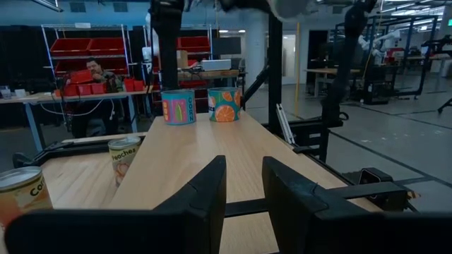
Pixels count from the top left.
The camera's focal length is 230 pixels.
If a tool sits on the right side of the can near (x=24, y=192) in the camera's view and pushes it sideways, will the can near (x=24, y=192) move away from the gripper? Answer: yes
Turning the picture 90 degrees clockwise into portrait, which half would hold the lid near (x=16, y=176), the top or bottom? Answer: top
If this photo were flipped horizontally, would the can near (x=24, y=192) appear on the left or right side of the gripper? Answer: right
